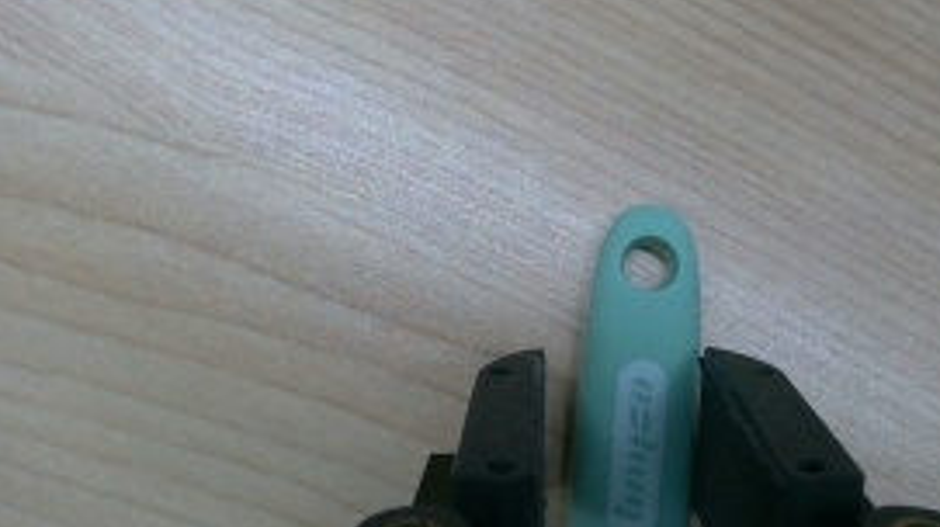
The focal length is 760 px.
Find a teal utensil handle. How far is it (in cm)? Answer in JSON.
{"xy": [643, 469], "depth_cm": 9.0}
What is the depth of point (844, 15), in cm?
11.5
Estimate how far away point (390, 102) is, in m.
0.11
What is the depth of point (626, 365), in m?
0.09
